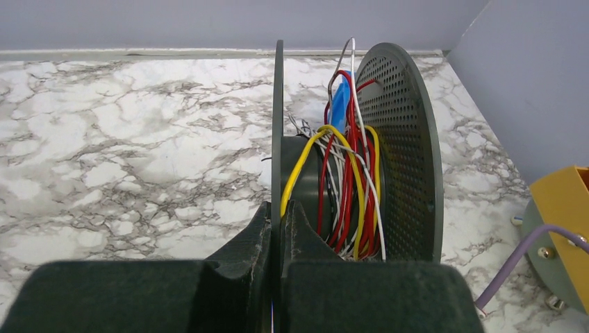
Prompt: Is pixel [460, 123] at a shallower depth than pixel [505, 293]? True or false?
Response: False

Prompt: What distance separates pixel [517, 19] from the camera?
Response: Approximately 695 mm

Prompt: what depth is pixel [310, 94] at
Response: Approximately 652 mm

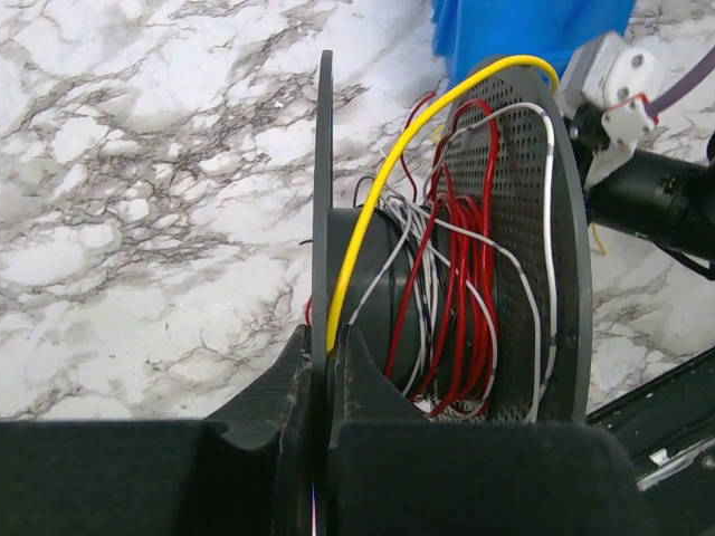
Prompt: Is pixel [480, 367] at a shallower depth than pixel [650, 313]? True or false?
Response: True

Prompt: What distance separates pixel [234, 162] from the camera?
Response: Approximately 473 mm

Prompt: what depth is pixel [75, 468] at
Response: Approximately 31 mm

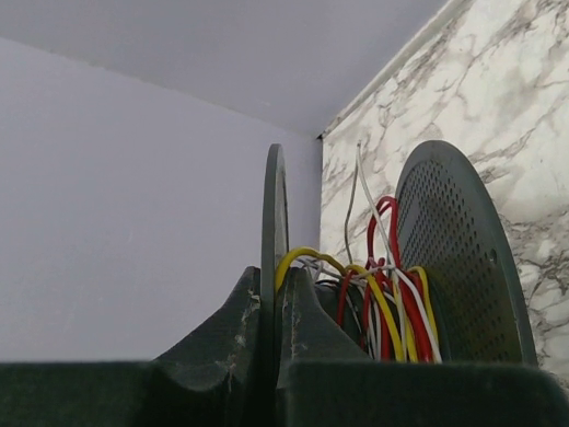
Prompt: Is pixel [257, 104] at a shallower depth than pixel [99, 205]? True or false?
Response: False

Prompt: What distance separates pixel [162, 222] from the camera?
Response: Approximately 650 mm

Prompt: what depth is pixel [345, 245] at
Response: Approximately 625 mm

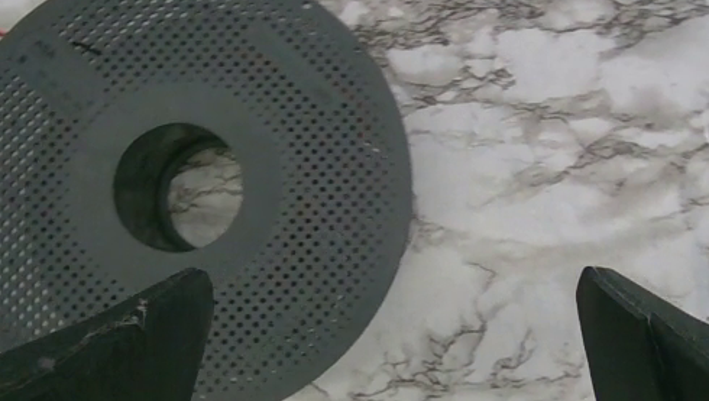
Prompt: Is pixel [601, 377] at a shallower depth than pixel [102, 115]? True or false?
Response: True

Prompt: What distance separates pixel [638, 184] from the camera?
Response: Approximately 321 mm

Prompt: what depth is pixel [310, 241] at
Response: Approximately 267 mm

